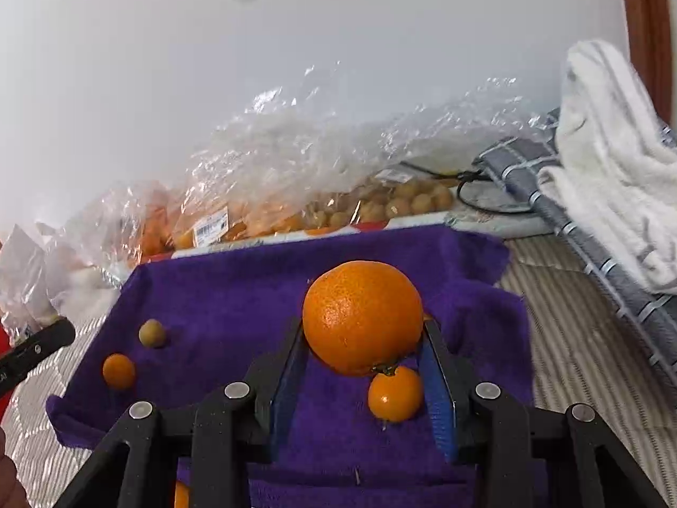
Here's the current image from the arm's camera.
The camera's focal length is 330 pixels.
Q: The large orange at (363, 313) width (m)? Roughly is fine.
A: Approx. 0.04 meters.
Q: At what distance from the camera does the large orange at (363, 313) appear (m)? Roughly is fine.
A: Approx. 0.09 meters.
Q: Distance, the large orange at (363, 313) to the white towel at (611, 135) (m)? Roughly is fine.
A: Approx. 0.23 meters.
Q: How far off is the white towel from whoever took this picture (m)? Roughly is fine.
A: Approx. 0.19 meters.
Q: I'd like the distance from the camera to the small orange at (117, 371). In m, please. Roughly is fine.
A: Approx. 0.20 meters.
